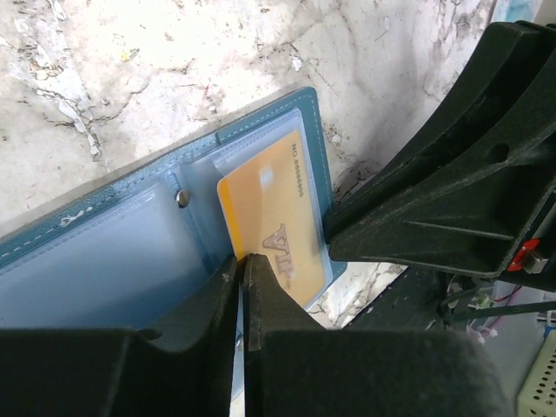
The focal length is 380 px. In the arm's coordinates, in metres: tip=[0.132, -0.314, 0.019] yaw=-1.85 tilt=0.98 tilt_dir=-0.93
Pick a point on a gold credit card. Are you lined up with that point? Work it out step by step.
Gold credit card: at (264, 188)
Where the gripper would land if it went straight down: (227, 257)
Error right in the image ~ 0.014 m
Error up in the image ~ 0.028 m
Image right, in the arm's axes = (cos(yaw), sin(yaw)) = (cos(-1.85), sin(-1.85)) = (-0.276, -0.961)
Image up, in the arm's axes = (-sin(yaw), cos(yaw)) = (0.961, -0.276)
Move = error right * image right + error up * image up = 0.014 * (-0.276, -0.961) + 0.028 * (0.961, -0.276) = (0.023, -0.021) m
Target = tip + move = (0.132, -0.314) + (0.023, -0.021) = (0.155, -0.335) m
Distance to move = sqrt(0.023**2 + (-0.021)**2) = 0.031 m
Lined up (within 0.02 m)? 0.031 >= 0.02, so no
